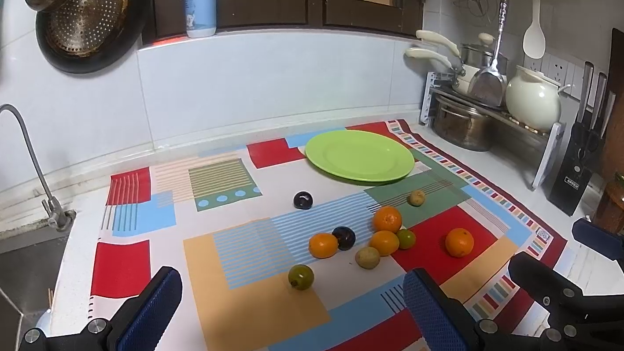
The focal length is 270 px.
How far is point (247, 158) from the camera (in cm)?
53.4
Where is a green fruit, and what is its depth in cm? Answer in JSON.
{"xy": [301, 275], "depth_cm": 27.7}
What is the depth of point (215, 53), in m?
0.444
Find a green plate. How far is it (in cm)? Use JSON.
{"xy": [352, 154], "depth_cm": 54.3}
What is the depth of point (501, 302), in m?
0.241
